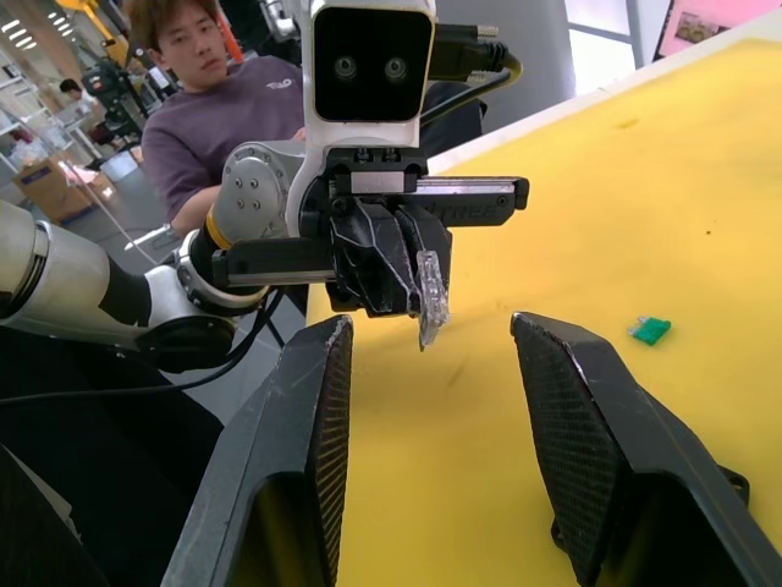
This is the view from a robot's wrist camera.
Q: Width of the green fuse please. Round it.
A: ~0.02 m
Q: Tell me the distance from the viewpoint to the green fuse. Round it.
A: ~0.28 m
